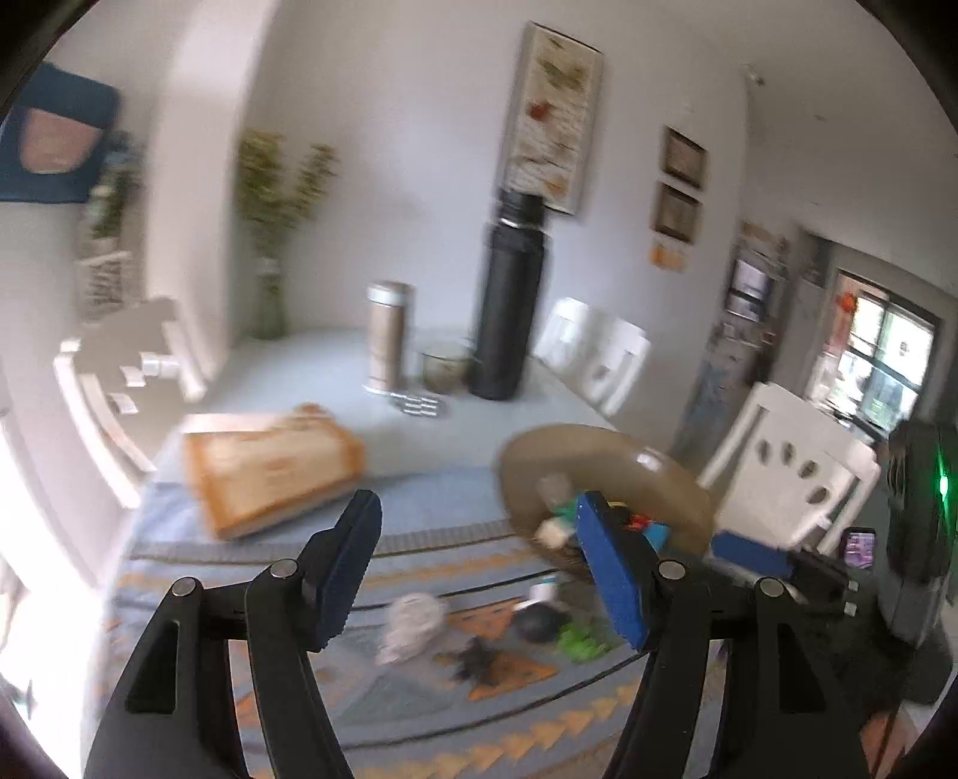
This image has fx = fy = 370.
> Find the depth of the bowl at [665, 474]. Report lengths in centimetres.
approx. 42.7 centimetres
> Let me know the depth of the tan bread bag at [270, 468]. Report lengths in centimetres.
approx. 31.6 centimetres
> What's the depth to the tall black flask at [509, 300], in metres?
approx. 0.600 metres
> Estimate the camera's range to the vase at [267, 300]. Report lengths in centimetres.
approx. 79.9 centimetres
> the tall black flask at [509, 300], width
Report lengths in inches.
approx. 3.9 inches
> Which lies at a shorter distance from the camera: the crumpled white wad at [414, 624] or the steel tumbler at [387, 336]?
the crumpled white wad
